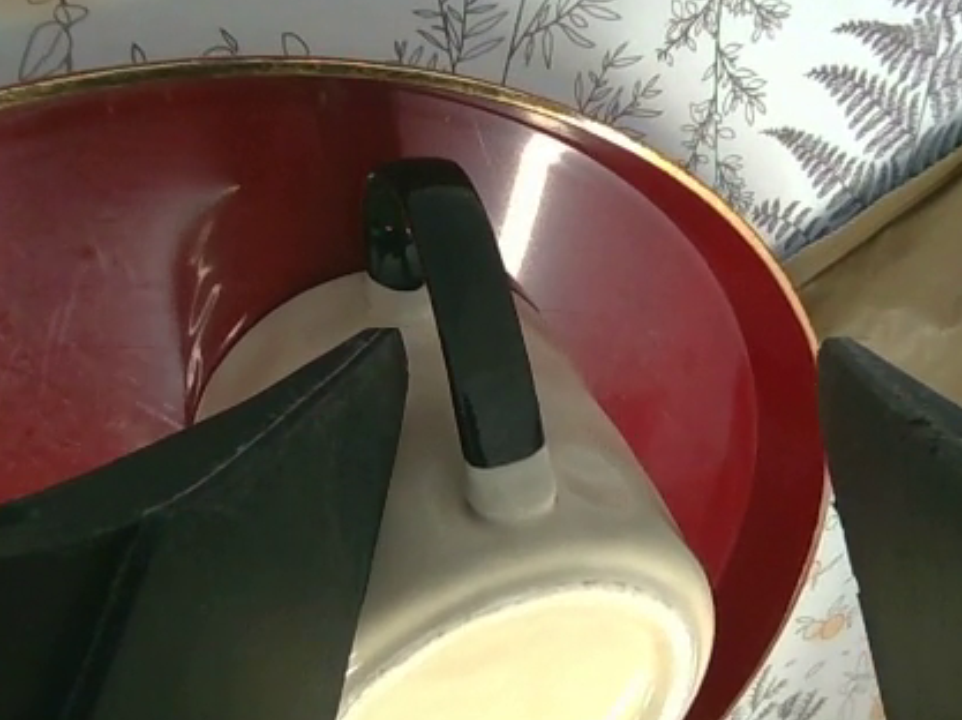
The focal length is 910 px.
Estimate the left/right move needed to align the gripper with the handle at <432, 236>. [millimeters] Left 27 millimeters.
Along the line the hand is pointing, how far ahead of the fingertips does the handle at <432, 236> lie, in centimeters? 0.8 centimeters.
